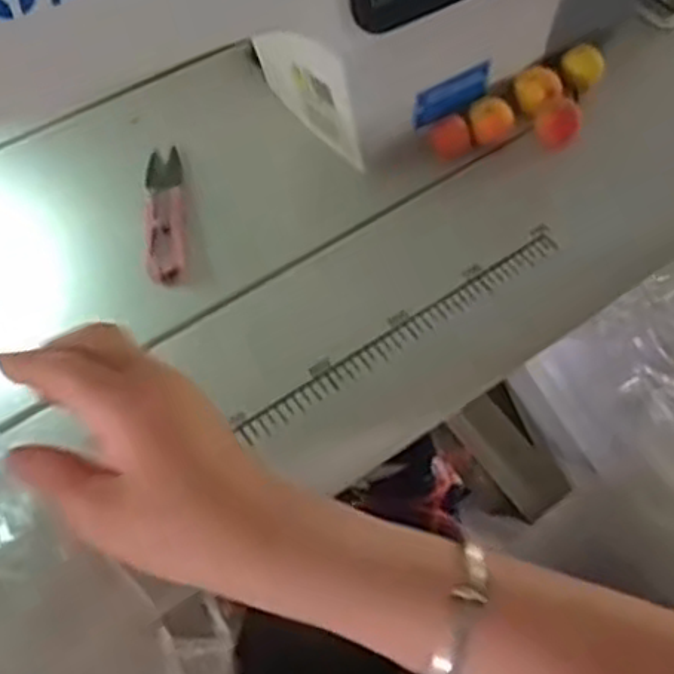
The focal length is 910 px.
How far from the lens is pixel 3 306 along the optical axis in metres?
0.502

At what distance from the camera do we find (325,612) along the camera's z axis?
14.02 inches

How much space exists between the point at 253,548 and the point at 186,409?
66 mm

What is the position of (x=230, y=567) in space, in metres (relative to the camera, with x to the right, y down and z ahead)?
(-0.040, 0.087, 0.357)

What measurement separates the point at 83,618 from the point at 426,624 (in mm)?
149

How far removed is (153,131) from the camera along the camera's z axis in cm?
55.4

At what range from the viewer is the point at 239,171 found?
542 millimetres

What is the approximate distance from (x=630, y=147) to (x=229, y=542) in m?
0.426

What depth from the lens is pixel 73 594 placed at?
403 millimetres

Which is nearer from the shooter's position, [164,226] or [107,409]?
[107,409]

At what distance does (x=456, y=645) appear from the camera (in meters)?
0.351

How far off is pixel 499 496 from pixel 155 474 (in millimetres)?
862

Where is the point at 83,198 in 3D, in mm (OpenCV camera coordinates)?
(-147, -81, 534)

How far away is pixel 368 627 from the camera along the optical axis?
0.356 meters

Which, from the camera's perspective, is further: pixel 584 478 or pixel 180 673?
pixel 584 478

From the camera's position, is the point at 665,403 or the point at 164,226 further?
the point at 665,403

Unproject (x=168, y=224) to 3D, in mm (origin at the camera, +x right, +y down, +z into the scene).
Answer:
(-94, -63, 513)

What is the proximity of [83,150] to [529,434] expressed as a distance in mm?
774

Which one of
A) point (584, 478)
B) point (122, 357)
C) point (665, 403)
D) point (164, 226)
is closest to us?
point (122, 357)

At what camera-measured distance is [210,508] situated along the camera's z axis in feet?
1.173

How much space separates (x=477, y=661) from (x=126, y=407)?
0.552 ft

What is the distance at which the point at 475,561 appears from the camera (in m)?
0.365

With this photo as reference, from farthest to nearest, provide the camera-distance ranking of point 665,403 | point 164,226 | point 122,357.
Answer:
point 665,403
point 164,226
point 122,357
